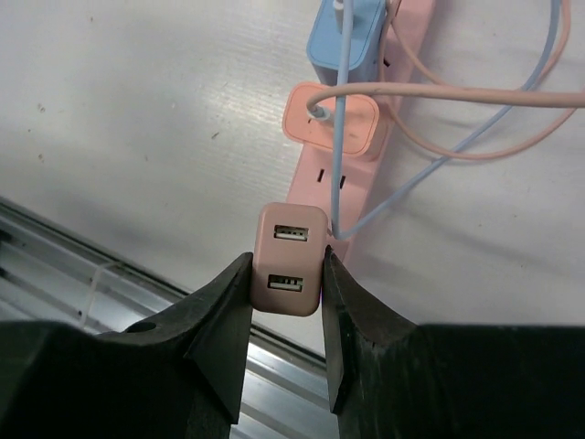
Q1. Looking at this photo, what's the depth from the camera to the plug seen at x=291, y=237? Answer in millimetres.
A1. About 130 millimetres.

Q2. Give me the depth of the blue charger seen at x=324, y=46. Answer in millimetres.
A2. I'd estimate 161 millimetres.

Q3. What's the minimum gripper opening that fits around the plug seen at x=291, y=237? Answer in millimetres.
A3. Just about 24 millimetres.

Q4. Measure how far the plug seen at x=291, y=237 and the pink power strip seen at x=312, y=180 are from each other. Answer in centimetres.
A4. That's roughly 8 centimetres.

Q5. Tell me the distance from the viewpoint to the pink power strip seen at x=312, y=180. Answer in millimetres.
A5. 206 millimetres from the camera.

